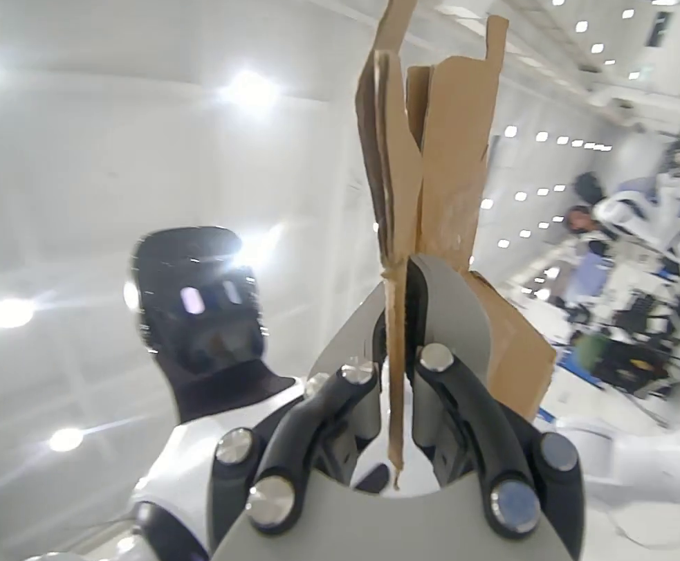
<question>Pick the nearer of pixel <38, 396> and pixel <346, 55>.</question>
<answer>pixel <38, 396></answer>
<question>How far away does pixel <192, 27> sit from the point where this was shot (m)?</question>
<answer>around 2.74 m</answer>
<question>Estimate, in the real 3D scene, the distance from pixel <139, 118> to the carton at <448, 135>. Answer in m.</question>
<answer>around 3.35 m</answer>
<question>Of pixel <282, 168> and pixel <443, 75>, is the latter farther from the camera?</question>
<answer>no</answer>
<question>How far is the carton at <448, 135> from where the picture was taken (m)?</question>
<answer>around 0.12 m</answer>
